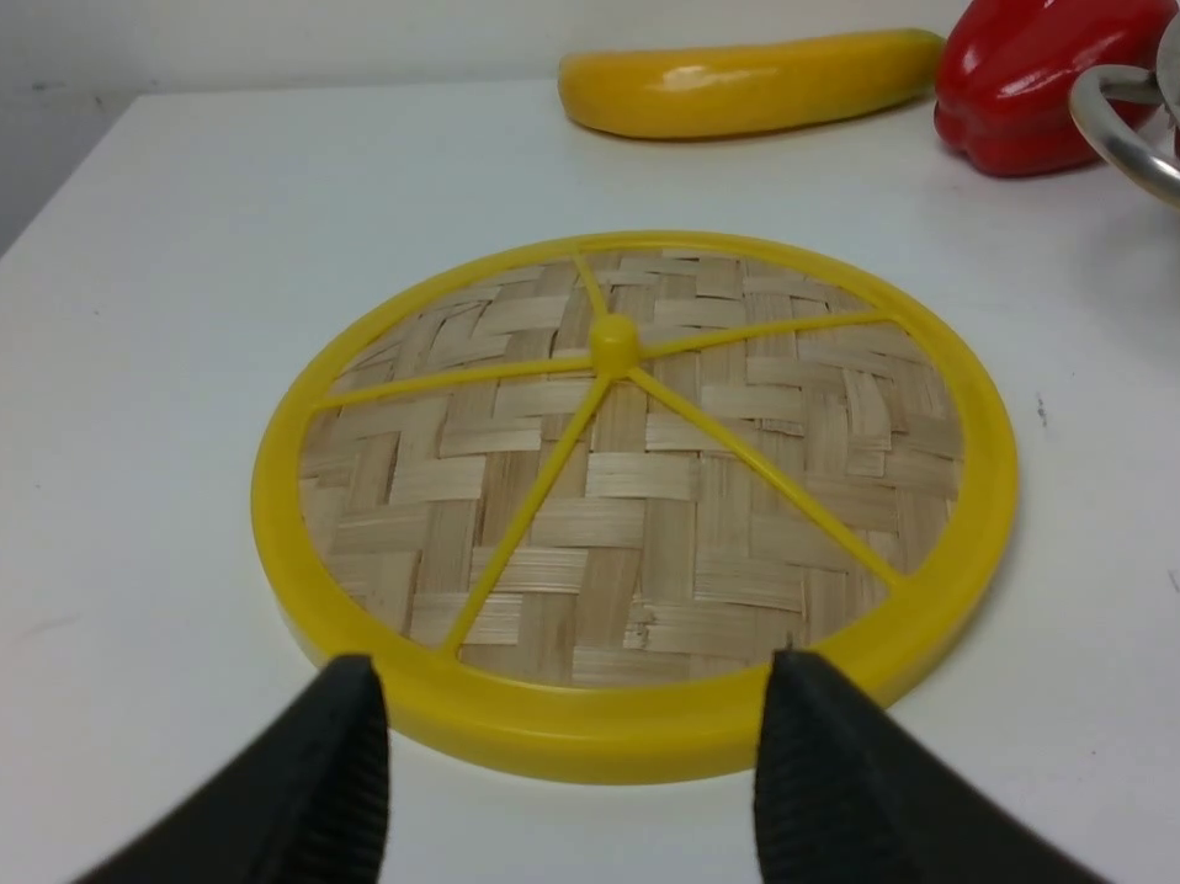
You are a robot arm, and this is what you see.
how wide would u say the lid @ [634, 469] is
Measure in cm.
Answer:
Around 20.2 centimetres.
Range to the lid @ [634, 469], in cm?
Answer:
Around 29.6 centimetres.
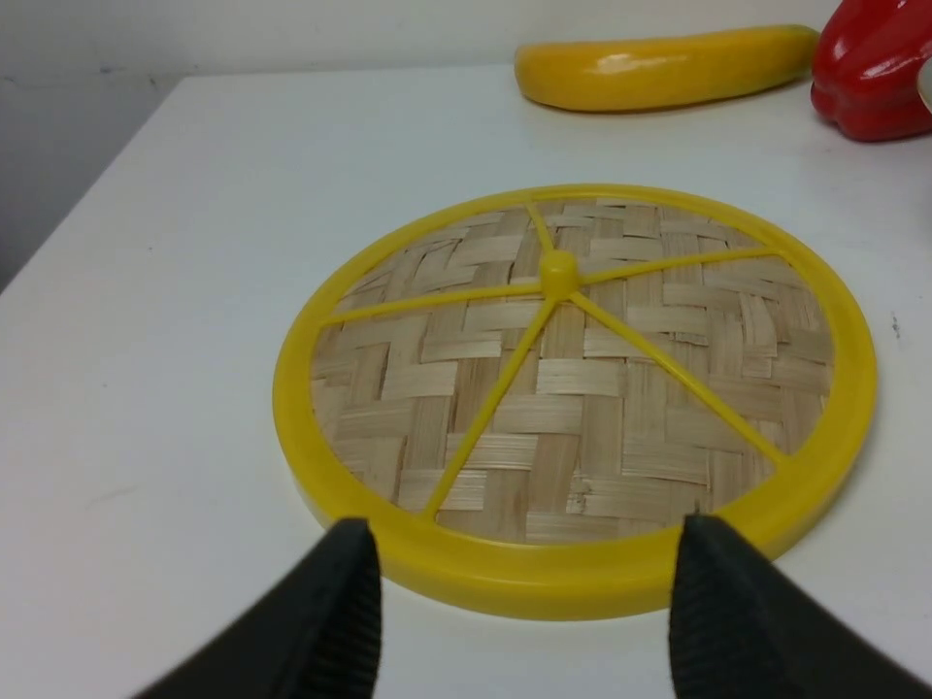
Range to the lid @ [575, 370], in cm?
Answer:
Around 29.7 centimetres.
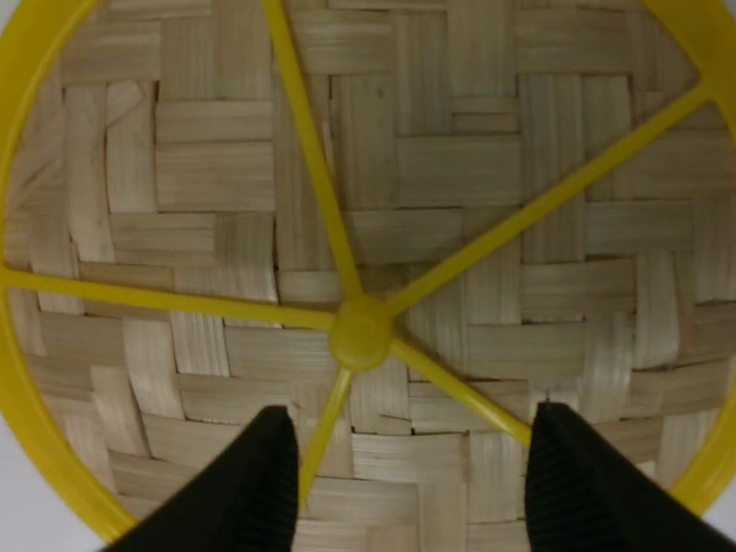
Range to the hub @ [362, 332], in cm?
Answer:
Around 17.5 centimetres.
